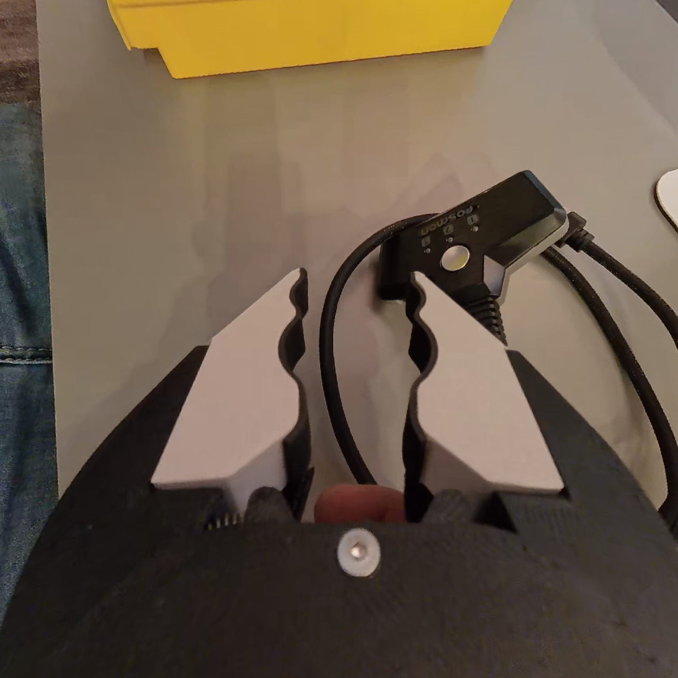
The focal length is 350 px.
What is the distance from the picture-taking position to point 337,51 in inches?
10.12

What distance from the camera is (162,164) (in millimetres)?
232

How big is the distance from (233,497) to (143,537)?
0.55 inches

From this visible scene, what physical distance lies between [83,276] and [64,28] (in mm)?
221

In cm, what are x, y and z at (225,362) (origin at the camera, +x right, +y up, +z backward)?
(-2.8, -0.5, -9.0)

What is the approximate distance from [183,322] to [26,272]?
123 mm

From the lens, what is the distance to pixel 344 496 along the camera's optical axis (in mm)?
123

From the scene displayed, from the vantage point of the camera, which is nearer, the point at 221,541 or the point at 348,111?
the point at 221,541

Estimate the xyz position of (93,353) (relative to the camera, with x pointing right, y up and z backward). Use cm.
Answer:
(-12.8, -0.6, -19.5)

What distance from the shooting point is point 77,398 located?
0.618ft

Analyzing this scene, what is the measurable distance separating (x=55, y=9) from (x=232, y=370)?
378 mm

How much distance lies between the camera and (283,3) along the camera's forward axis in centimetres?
21.6

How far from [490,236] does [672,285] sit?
16.7 cm

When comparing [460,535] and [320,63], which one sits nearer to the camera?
[460,535]

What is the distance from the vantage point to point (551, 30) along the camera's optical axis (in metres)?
0.298

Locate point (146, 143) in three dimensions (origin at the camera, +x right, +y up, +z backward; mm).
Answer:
(-129, 134, -236)

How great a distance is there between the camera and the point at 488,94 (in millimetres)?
269

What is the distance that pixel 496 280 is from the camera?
0.158 meters

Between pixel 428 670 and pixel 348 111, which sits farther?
pixel 348 111

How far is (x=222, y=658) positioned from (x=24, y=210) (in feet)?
1.005

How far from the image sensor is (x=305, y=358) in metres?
0.200
